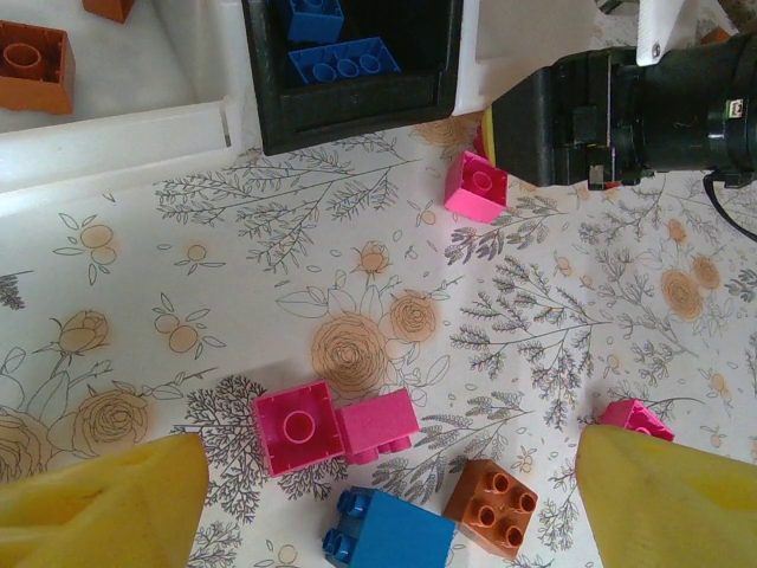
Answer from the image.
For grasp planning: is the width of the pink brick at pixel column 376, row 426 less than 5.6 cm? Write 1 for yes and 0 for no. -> 1
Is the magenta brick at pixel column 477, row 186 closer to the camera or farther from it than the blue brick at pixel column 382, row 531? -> farther
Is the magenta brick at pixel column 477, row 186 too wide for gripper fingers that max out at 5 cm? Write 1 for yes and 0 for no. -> 0
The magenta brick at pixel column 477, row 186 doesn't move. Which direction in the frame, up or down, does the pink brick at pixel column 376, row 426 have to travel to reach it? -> up
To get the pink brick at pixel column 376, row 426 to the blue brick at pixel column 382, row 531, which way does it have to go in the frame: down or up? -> down
